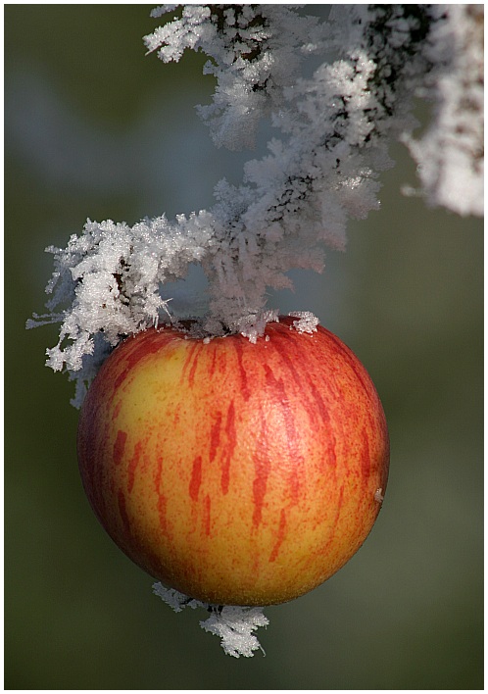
Prompt: What distance separates the apple at pixel <236, 458> from the camera? No need to be exact. Don't use digits.
Response: Twenty centimetres

Prompt: distance between the apple at pixel <236, 458> and the surface at <199, 552>? No need to be exact. Don't use digits.
Response: Two centimetres

Prompt: Which of the surface at <199, 552> or the surface at <402, 23> is the shorter distance from the camera?
Response: The surface at <402, 23>

Prompt: Camera-to-surface at <219, 253> range? No need to be exact. Don't use digits.
Response: Twenty-one centimetres

